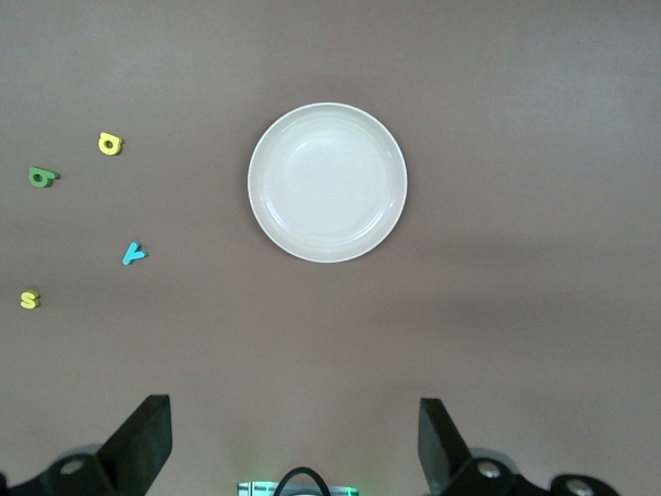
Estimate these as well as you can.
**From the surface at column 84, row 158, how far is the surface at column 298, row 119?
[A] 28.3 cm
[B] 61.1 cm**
A

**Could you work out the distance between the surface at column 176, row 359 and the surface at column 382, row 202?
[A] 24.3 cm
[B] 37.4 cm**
B

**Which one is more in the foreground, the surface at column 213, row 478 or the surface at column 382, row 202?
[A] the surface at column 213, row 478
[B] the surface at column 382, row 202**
B

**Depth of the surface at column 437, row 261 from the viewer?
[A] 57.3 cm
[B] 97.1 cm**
A

